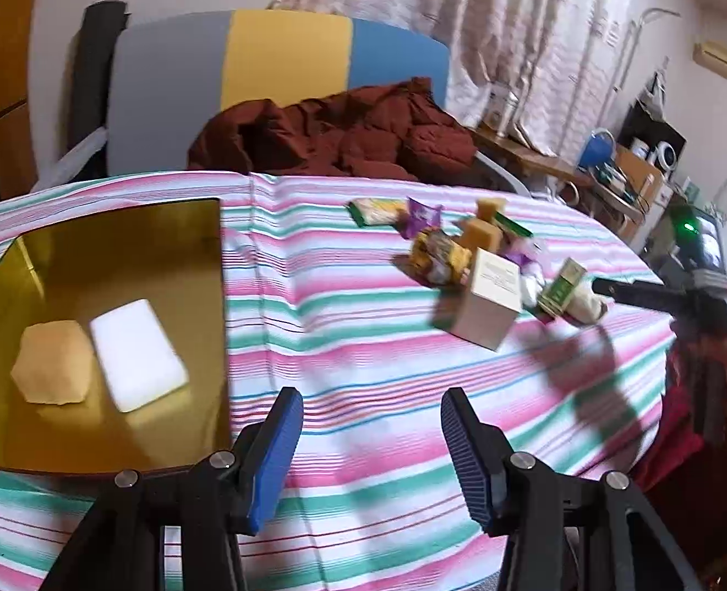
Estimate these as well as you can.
Prompt: Looking at this photo, what's the depth of the white block at (137, 355)? Answer in a sentence.
Response: The range from the camera to the white block at (137, 355) is 8 in.

Prompt: Looking at this photo, what's the depth of the gold tray at (120, 250)? Answer in a sentence.
Response: The range from the camera to the gold tray at (120, 250) is 12 in.

Prompt: Looking at this photo, what's the depth of the small green carton at (561, 287)? Answer in a sentence.
Response: The range from the camera to the small green carton at (561, 287) is 14 in.

